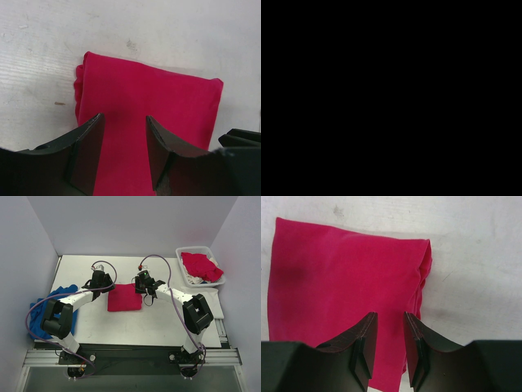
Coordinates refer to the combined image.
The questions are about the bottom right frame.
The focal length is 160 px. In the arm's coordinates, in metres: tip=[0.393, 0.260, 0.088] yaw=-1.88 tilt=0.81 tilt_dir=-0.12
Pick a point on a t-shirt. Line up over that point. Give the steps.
T-shirt: pixel (338, 277)
Where the gripper would land: (393, 307)
Error right in the image ≈ -0.075 m
Error up in the image ≈ 0.035 m
Image right, in the arm's axes = (cos(yaw), sin(yaw)) = (cos(-1.88), sin(-1.88)) = (-0.304, -0.953)
Image up, in the arm's axes = (-sin(yaw), cos(yaw)) = (0.953, -0.304)
Move = error right × image right + error up × image up = -0.075 × (-0.304, -0.953) + 0.035 × (0.953, -0.304) = (0.056, 0.061) m
Goal = tip + move = (0.393, 0.260) + (0.056, 0.061) = (0.449, 0.321) m
Length of the move = √(0.056² + 0.061²) = 0.083 m
Lined up before the move (within 0.02 m)? 0.083 ≥ 0.02, so no
